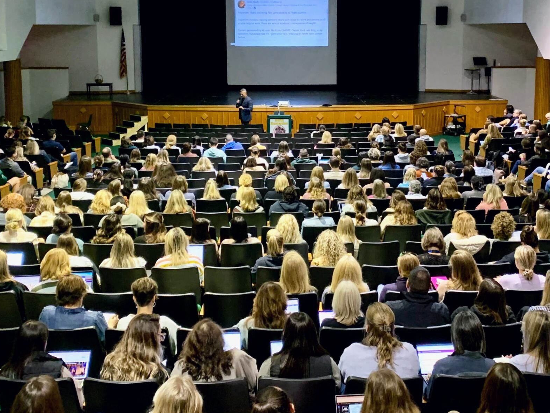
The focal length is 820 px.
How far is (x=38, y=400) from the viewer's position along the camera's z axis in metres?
3.40

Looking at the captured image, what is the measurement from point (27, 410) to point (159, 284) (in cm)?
307

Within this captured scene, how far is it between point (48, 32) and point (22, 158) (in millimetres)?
11619

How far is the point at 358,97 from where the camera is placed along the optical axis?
72.0 ft

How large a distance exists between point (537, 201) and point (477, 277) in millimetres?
2877

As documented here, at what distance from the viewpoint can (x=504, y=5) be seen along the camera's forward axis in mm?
21645

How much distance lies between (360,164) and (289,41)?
12155 millimetres

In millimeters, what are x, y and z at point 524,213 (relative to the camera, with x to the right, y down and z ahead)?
(2592, 73, 8483)

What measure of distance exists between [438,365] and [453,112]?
1760 centimetres

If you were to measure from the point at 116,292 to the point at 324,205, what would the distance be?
2.42 meters

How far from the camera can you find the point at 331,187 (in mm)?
10795

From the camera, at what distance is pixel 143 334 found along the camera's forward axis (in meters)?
4.36

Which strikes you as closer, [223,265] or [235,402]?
[235,402]

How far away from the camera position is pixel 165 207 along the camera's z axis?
889cm

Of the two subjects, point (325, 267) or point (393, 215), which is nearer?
point (325, 267)

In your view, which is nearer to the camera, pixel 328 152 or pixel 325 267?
pixel 325 267

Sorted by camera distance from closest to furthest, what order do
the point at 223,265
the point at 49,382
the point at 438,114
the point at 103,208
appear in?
the point at 49,382 < the point at 223,265 < the point at 103,208 < the point at 438,114

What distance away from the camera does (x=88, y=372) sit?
4.78 meters

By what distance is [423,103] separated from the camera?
66.9 feet

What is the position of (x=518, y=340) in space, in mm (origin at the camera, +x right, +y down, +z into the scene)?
(1527, 839, 5125)

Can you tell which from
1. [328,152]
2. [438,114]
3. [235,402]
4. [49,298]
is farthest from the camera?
[438,114]

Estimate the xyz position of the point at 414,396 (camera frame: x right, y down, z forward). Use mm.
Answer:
(707, 960, 4152)

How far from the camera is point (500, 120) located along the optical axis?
19.7m
